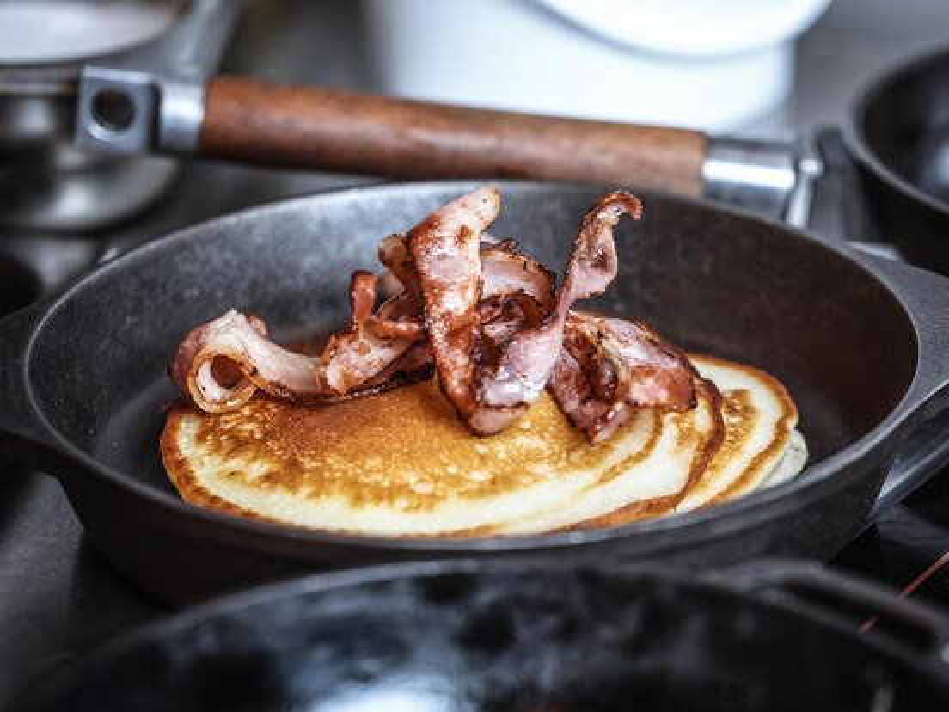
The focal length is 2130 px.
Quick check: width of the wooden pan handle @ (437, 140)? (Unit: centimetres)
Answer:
2.5 centimetres.
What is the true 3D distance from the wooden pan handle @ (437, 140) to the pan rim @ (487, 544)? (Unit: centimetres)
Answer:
26.8 centimetres.
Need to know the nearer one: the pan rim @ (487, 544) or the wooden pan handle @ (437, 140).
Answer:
The pan rim.
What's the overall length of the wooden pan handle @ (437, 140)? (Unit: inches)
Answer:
7.0 inches.
